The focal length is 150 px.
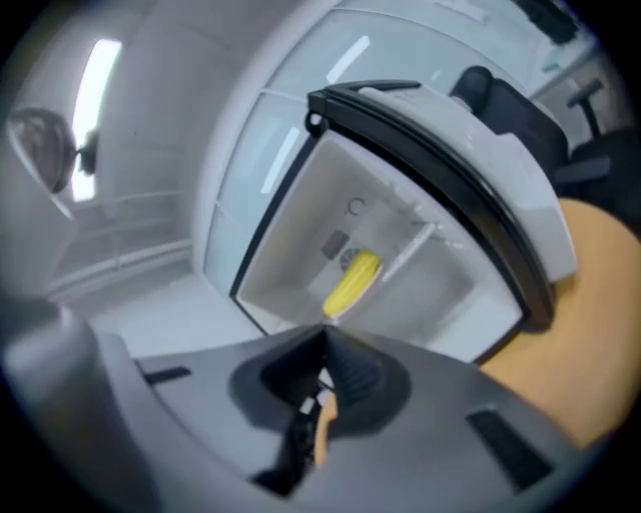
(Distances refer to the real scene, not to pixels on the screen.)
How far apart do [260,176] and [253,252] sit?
0.944m

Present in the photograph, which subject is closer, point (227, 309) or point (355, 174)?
point (355, 174)

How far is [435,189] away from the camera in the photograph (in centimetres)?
13.5

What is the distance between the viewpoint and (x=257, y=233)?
241mm

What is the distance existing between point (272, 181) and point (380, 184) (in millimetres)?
917

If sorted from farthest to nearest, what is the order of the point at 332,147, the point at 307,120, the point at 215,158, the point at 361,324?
the point at 215,158, the point at 361,324, the point at 332,147, the point at 307,120

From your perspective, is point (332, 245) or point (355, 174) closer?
point (355, 174)

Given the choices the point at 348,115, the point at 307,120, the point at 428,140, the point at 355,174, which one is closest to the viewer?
the point at 428,140

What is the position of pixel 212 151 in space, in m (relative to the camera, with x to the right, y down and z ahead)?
(-1.065, -0.985, 1.106)

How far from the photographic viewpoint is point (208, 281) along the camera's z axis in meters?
1.659

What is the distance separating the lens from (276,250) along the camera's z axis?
0.941 ft

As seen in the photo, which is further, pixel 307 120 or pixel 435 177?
pixel 307 120

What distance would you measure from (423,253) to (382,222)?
0.124 meters

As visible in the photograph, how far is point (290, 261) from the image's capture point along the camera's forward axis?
385 mm

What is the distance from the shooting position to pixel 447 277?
30.4 centimetres

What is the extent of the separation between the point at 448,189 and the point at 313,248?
34.9 centimetres

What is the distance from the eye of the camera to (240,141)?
96.1 centimetres

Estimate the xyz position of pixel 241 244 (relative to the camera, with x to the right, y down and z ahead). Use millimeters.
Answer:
(-699, -72, 1213)

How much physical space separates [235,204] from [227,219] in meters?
0.187

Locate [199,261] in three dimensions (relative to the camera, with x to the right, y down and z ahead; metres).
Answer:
(-1.564, 0.098, 1.610)

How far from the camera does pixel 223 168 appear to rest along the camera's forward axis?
109.0cm

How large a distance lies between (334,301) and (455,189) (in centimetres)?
23.8

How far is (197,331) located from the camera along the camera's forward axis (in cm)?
123.9
